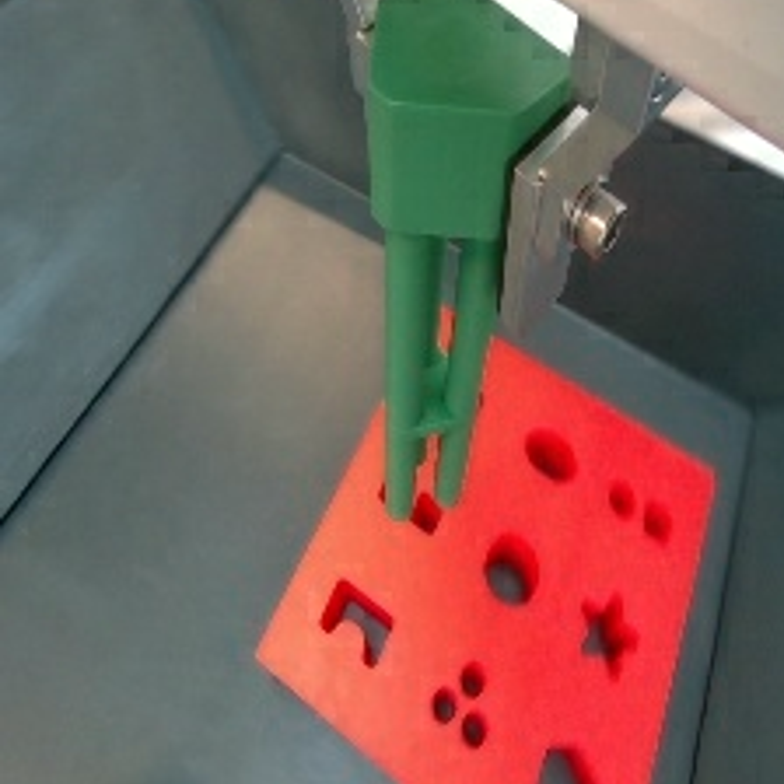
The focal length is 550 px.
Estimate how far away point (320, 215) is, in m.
0.537
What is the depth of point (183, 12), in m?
0.514
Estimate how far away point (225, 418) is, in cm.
44.8
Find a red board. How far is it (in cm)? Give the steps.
Pixel: (547, 610)
Edge pixels: (335, 503), (671, 675)
Apparent size = √((671 − 335)² + (675 − 503)²) = 377 px
Physical size ≈ 22.9 cm
Distance from the camera = focal length × physical size / apparent size = 550 × 22.9 / 377 = 33.4 cm
